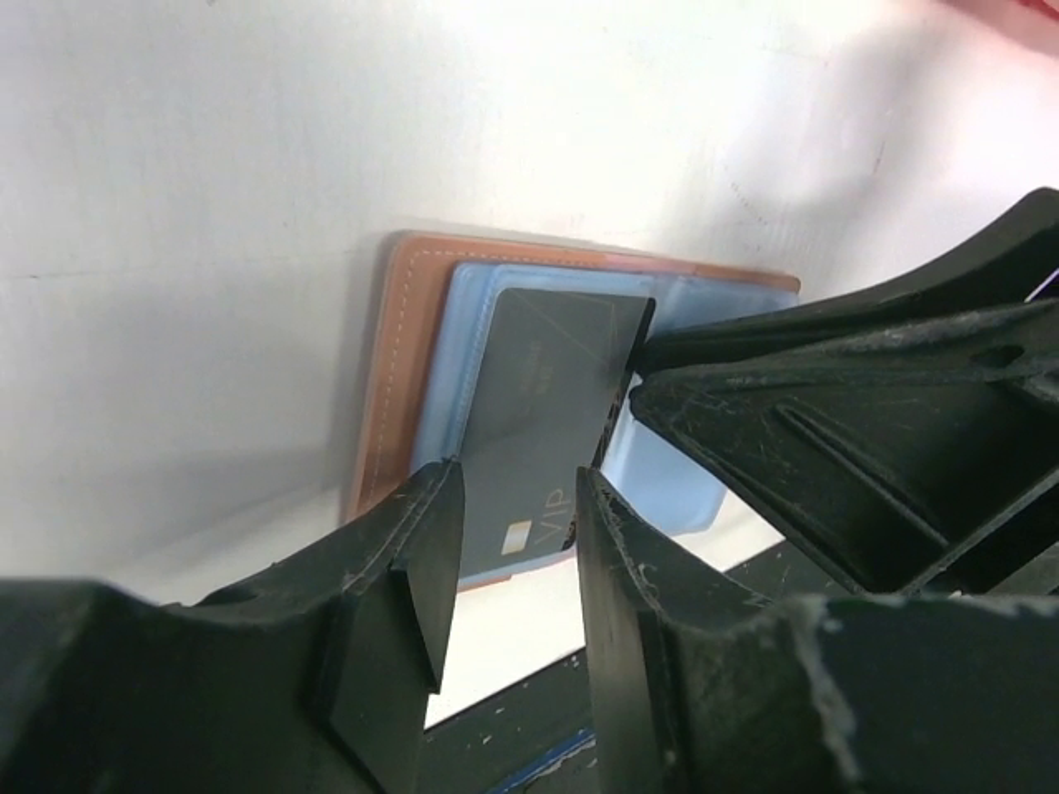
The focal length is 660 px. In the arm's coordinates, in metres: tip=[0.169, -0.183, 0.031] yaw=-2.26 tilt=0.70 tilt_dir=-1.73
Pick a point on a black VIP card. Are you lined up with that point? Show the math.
Black VIP card: pixel (556, 346)
Spot straight below the gripper: (459, 427)
Gap right in the picture: about 0.030 m
Gap up in the picture: about 0.014 m
Picture right, in the arm's axes = (cos(yaw), sin(yaw)) = (cos(-2.26), sin(-2.26)) = (-0.636, -0.772)
Picture up, in the arm's axes = (-sin(yaw), cos(yaw)) = (0.772, -0.636)
Move = gap right * picture right + gap up * picture up = 0.030 * (-0.636, -0.772) + 0.014 * (0.772, -0.636) = (-0.008, -0.032) m
Target = tip + move = (0.169, -0.183) + (-0.008, -0.032) = (0.161, -0.215) m
Length of the move = sqrt((-0.008)^2 + (-0.032)^2) = 0.033 m
Lined up (within 0.02 m)? 0.033 >= 0.02, so no
